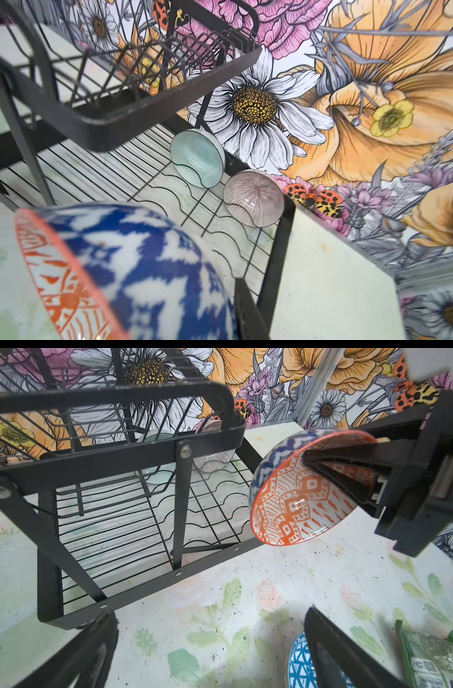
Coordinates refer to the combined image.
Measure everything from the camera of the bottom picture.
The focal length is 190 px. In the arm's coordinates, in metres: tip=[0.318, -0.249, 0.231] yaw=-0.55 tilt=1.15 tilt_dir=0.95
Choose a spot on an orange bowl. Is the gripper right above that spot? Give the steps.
Orange bowl: pixel (299, 489)
Spot straight below the gripper: (187, 658)
Offset right in the picture ≈ 0.105 m
Offset up in the picture ≈ 0.131 m
Picture right, in the arm's axes = (cos(yaw), sin(yaw)) = (cos(-0.55), sin(-0.55)) = (0.853, -0.523)
Picture up, in the arm's axes = (-sin(yaw), cos(yaw)) = (0.523, 0.853)
Move = offset right · picture right + offset up · picture up = 0.105 · (0.853, -0.523) + 0.131 · (0.523, 0.853) = (0.158, 0.057) m
Target = tip + move = (0.318, -0.249) + (0.158, 0.057) = (0.476, -0.192) m
Distance to move = √(0.158² + 0.057²) = 0.168 m
Lined up (within 0.02 m)? 0.168 ≥ 0.02, so no
